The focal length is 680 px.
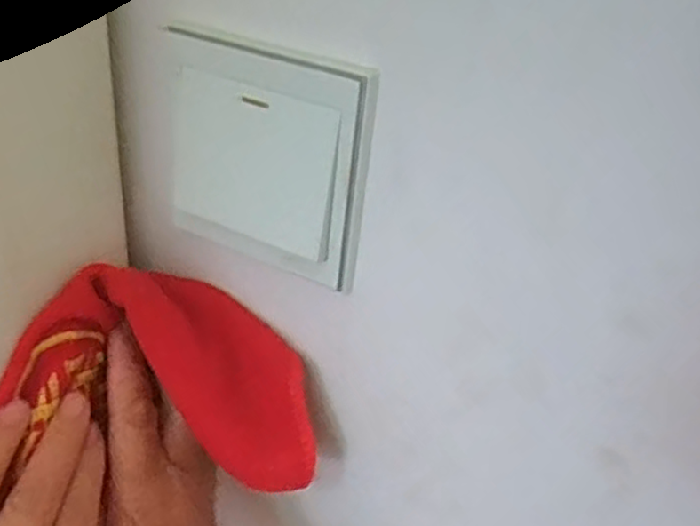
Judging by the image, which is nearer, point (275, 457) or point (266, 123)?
point (266, 123)

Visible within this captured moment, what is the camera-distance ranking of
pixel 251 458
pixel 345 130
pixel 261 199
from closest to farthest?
1. pixel 345 130
2. pixel 261 199
3. pixel 251 458

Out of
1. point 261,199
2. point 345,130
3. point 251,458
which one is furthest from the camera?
point 251,458

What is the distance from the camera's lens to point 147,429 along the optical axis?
0.282 m

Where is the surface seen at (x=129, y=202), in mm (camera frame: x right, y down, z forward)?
(-94, -26, 290)

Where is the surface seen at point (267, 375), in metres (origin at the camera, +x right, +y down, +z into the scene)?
(-0.035, 0.047, 0.286)

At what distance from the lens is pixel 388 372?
0.277m

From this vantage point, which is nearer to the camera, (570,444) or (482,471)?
(570,444)

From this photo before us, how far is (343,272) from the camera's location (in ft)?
0.847

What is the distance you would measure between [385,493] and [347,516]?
33mm

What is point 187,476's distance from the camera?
0.296 meters

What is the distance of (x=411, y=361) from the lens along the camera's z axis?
10.64 inches

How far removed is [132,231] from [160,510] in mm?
117

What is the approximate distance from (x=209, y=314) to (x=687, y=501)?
19.4cm

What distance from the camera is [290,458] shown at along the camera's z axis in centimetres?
28.2

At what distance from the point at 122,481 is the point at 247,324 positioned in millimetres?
80

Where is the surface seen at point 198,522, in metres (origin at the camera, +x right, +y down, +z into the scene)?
(-0.065, 0.112, 0.294)

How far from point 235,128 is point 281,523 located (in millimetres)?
215

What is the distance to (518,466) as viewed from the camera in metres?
0.260

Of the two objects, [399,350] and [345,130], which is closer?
[345,130]

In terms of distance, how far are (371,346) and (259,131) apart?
0.317 ft

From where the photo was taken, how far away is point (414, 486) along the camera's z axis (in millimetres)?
292

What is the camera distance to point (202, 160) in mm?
261
